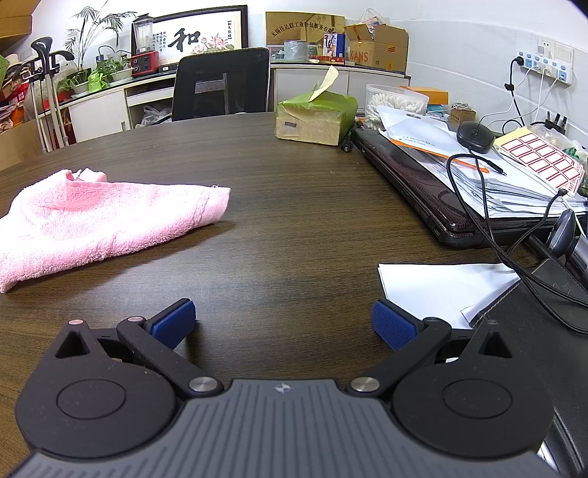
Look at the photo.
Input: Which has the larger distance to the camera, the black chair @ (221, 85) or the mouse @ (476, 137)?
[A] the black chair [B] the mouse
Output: [A] the black chair
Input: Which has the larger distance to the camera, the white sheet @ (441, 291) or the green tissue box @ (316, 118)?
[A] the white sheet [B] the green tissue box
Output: [B] the green tissue box
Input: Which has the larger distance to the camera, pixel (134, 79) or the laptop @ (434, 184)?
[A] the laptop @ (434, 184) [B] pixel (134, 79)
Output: [B] pixel (134, 79)
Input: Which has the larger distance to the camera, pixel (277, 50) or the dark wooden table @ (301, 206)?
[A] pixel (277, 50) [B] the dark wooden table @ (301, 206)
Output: [A] pixel (277, 50)
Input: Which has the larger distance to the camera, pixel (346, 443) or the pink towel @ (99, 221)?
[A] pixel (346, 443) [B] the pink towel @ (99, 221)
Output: [B] the pink towel @ (99, 221)
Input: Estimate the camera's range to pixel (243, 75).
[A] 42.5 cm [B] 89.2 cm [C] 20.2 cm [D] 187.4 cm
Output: [B] 89.2 cm
